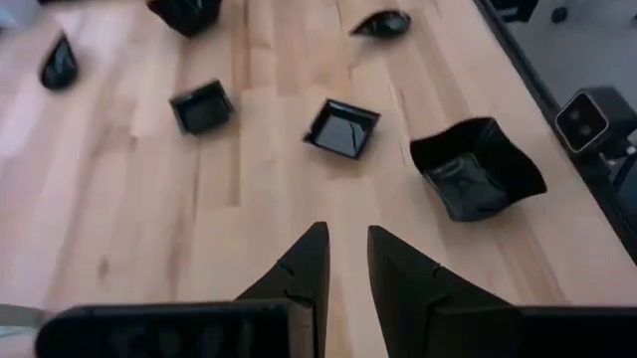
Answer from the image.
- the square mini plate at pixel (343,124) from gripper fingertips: 24.0 centimetres
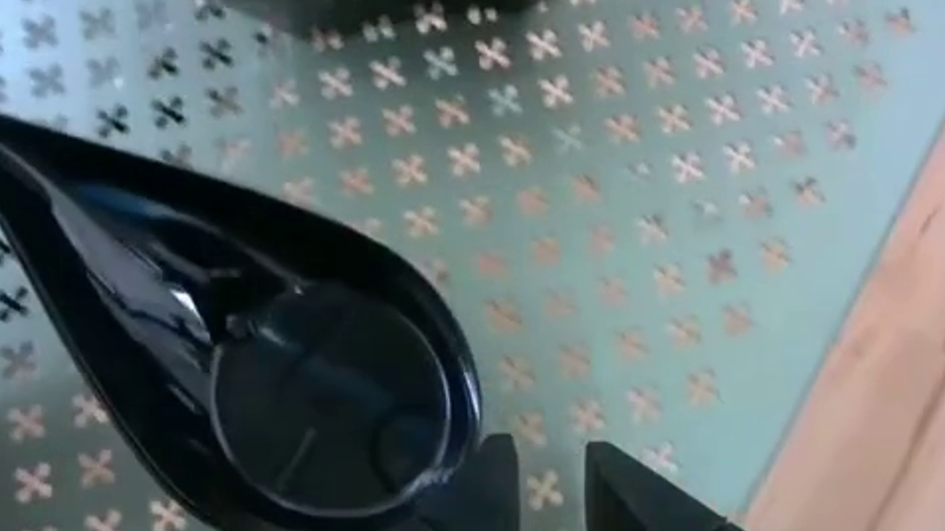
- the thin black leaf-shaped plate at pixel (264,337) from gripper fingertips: 5.3 centimetres
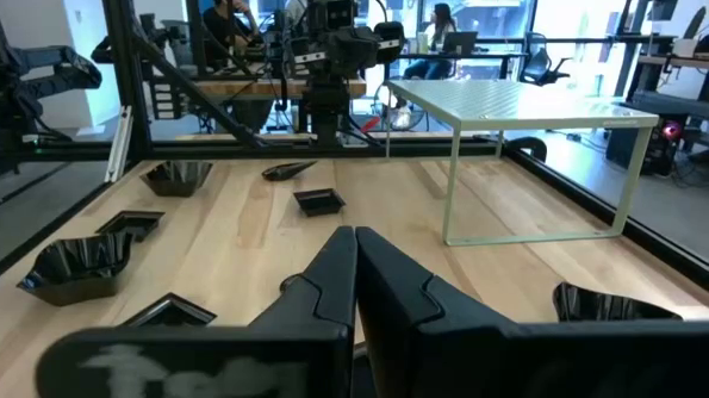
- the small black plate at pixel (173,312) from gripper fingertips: 29.8 centimetres
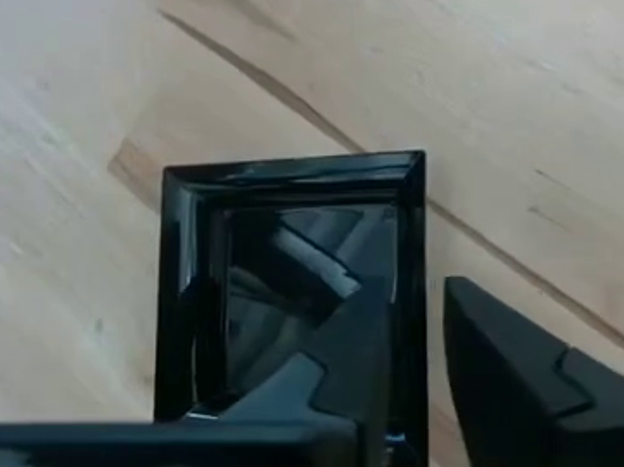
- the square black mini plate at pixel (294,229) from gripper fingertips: 3.5 centimetres
